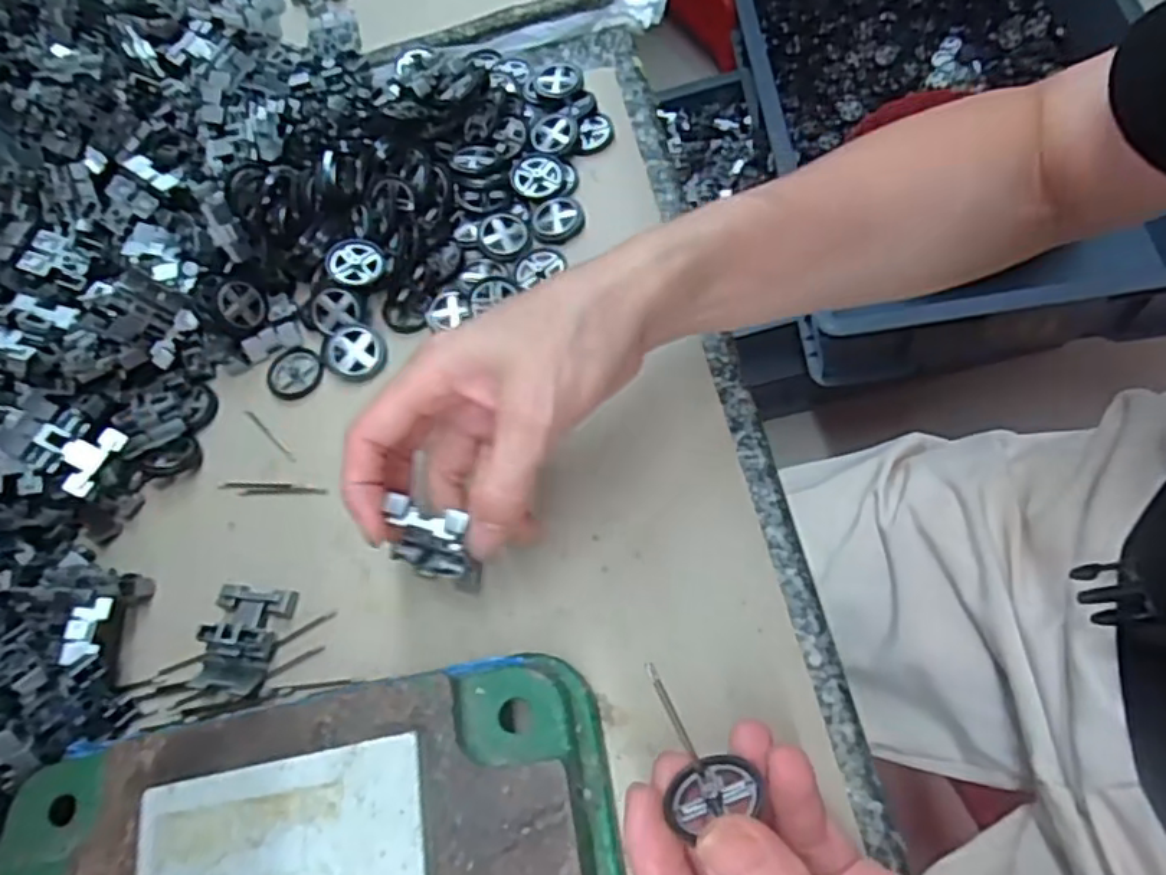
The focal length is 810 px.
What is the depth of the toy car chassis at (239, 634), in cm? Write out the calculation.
Opposite edges: (260, 591), (217, 692)
Physical span: about 4.5 cm
Span in the image = sqrt((260 - 217)^2 + (692 - 591)^2) = 110 px
Depth = focal length * physical span / span in the image = 810 * 4.5 / 110 = 33.1 cm
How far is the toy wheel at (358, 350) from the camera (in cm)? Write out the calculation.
Opposite edges: (321, 353), (387, 353)
Physical span: about 3.2 cm
Span in the image = 387 - 321 = 66 px
Depth = focal length * physical span / span in the image = 810 * 3.2 / 66 = 39.3 cm
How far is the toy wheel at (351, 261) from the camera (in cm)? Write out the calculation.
Opposite edges: (324, 264), (386, 264)
Physical span: about 3.0 cm
Span in the image = 386 - 324 = 62 px
Depth = focal length * physical span / span in the image = 810 * 3.0 / 62 = 39.2 cm
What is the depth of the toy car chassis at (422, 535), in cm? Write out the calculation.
Opposite edges: (384, 520), (469, 520)
Physical span: about 3.1 cm
Span in the image = 469 - 384 = 85 px
Depth = focal length * physical span / span in the image = 810 * 3.1 / 85 = 29.5 cm
